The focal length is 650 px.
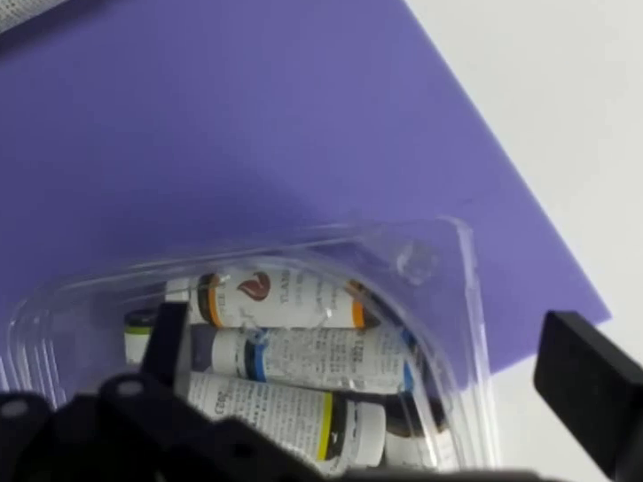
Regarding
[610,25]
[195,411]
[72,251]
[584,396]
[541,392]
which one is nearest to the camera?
[195,411]

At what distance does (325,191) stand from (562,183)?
81mm

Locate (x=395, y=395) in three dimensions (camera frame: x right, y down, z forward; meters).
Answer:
(0.026, 0.055, 0.234)

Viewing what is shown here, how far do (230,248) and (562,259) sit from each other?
122mm

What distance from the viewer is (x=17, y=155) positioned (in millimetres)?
273

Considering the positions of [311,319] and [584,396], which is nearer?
[584,396]

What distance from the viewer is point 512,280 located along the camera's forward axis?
0.239 m

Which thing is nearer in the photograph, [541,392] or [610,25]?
[541,392]

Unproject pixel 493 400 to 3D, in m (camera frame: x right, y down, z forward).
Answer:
(0.064, 0.060, 0.251)

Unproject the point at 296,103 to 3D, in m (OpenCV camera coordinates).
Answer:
(-0.010, -0.051, 0.241)

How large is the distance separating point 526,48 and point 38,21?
0.185 meters

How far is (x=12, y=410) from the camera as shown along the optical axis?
0.326 feet

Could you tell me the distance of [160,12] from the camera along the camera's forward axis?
0.243 meters

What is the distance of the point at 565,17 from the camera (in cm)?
21.6

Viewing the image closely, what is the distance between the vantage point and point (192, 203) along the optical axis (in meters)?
0.260

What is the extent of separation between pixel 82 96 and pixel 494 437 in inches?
8.30

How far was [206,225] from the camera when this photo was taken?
0.261 m

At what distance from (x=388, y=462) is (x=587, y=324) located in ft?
0.365

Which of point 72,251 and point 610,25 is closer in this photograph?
point 610,25

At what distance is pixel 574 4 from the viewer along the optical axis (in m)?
0.214

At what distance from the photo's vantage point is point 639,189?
0.224 m

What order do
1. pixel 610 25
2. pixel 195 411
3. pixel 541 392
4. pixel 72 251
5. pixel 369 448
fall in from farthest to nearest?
pixel 72 251 > pixel 369 448 > pixel 610 25 > pixel 541 392 > pixel 195 411

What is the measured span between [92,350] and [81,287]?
0.097 ft
